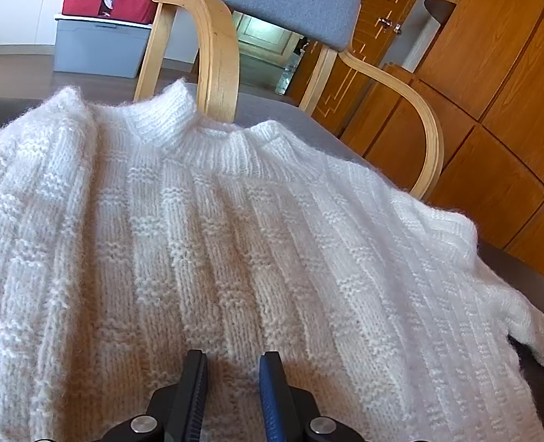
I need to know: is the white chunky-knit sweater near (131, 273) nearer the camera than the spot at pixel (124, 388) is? no
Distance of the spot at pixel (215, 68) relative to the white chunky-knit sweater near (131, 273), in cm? 25.9 cm
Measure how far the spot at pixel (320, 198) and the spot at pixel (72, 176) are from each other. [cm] 16.6 cm
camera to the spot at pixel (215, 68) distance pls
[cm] 31.6 cm
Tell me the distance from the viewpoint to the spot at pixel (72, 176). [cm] 14.1 cm
